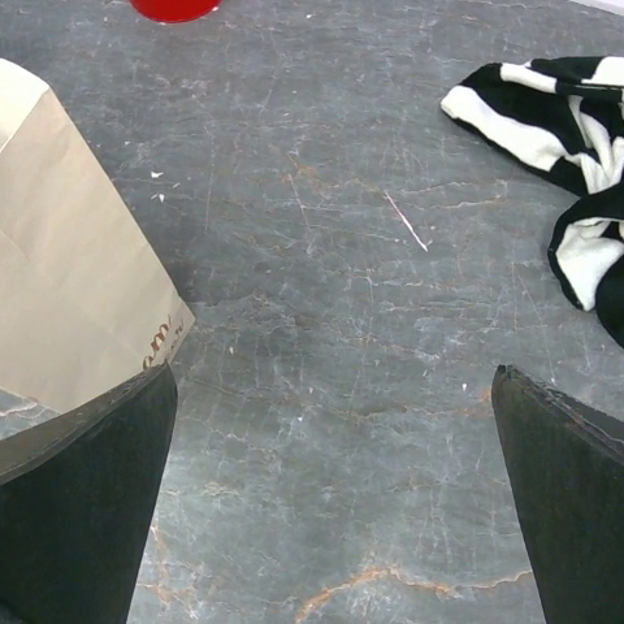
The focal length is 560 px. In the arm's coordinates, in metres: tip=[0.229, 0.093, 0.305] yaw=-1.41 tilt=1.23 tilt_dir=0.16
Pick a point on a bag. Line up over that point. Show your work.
Bag: pixel (37, 306)
Spot straight below the gripper: (335, 468)
Offset right in the picture ≈ -0.141 m
Offset up in the picture ≈ 0.058 m
Picture right, in the arm's axes = (cos(yaw), sin(yaw)) = (cos(-1.41), sin(-1.41)) = (0.160, -0.987)
Picture up, in the arm's axes = (-sin(yaw), cos(yaw)) = (0.987, 0.160)
Move = offset right × picture right + offset up × picture up = -0.141 × (0.160, -0.987) + 0.058 × (0.987, 0.160) = (0.035, 0.148) m
Target = tip + move = (0.229, 0.093) + (0.035, 0.148) = (0.264, 0.241) m
Distance to move = √(0.035² + 0.148²) = 0.152 m
Lined up already (within 0.02 m)? 0.152 ≥ 0.02, so no
